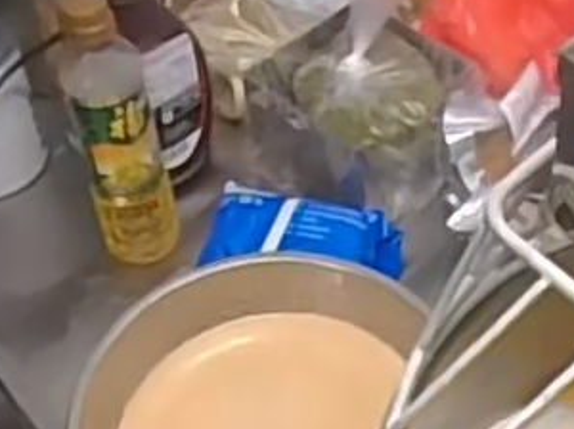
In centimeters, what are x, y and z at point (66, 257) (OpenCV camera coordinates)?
(-19.0, 3.7, 105.1)

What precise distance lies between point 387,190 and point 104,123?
0.718 ft

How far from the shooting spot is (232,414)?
31.57 inches

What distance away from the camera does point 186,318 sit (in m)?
0.81

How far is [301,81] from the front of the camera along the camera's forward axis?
0.96m

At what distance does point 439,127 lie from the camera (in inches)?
34.78

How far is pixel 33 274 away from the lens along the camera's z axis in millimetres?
1005

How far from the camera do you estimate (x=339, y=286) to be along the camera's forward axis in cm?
77.5

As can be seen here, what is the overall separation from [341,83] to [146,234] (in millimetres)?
187

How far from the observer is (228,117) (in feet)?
3.29

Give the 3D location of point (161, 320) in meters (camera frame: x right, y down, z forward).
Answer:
(-0.082, 0.069, 0.802)

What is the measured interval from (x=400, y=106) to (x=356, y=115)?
3.3cm

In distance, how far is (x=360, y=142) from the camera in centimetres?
86.6

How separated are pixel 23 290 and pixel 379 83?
338 mm

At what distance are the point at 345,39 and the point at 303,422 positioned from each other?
303 millimetres

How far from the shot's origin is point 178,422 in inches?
31.15

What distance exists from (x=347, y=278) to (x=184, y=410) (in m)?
0.14

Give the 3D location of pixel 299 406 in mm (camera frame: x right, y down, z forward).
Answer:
(8, 127, 809)
